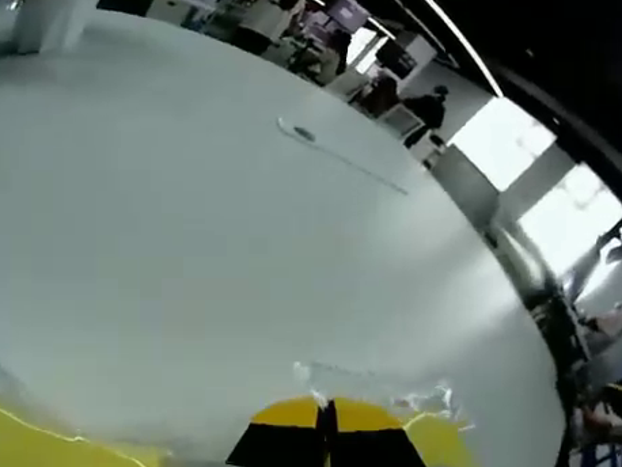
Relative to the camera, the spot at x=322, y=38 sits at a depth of 256.0 cm.
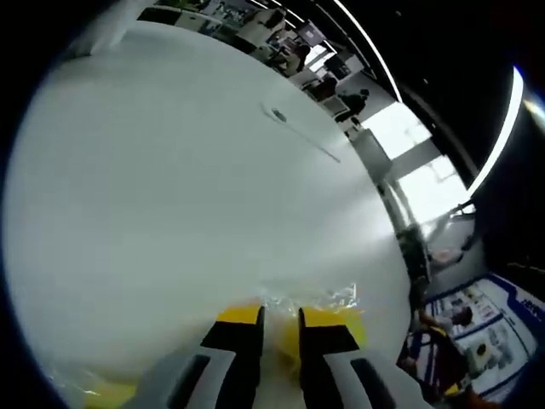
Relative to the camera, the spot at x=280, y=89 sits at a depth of 48.2 cm.
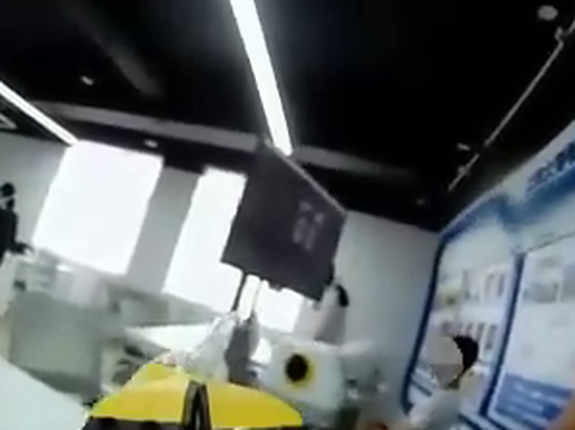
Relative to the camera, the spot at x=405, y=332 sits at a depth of 434.3 cm.
